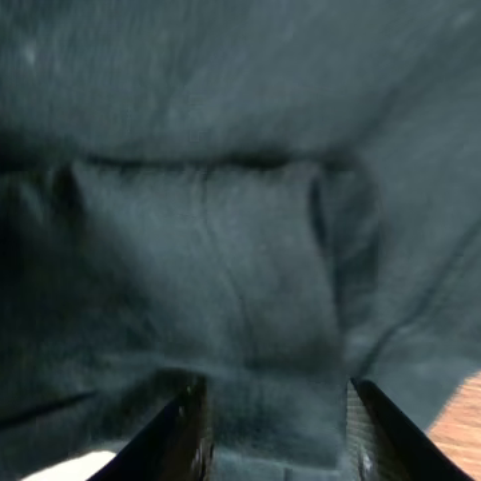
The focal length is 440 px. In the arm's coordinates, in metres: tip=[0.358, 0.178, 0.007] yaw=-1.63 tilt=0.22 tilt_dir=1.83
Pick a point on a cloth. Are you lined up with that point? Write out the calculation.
Cloth: pixel (279, 195)
Going straight down, the gripper lands at: (301, 349)
Error right in the image ≈ -0.005 m
Error up in the image ≈ 0.041 m
Image right, in the arm's axes = (cos(yaw), sin(yaw)) = (cos(-1.63), sin(-1.63)) = (-0.059, -0.998)
Image up, in the arm's axes = (-sin(yaw), cos(yaw)) = (0.998, -0.059)
Move = error right × image right + error up × image up = -0.005 × (-0.059, -0.998) + 0.041 × (0.998, -0.059) = (0.041, 0.003) m
Target = tip + move = (0.358, 0.178) + (0.041, 0.003) = (0.399, 0.181) m
Length of the move = √(0.041² + 0.003²) = 0.041 m
Lined up (within 0.02 m)? 0.041 ≥ 0.02, so no
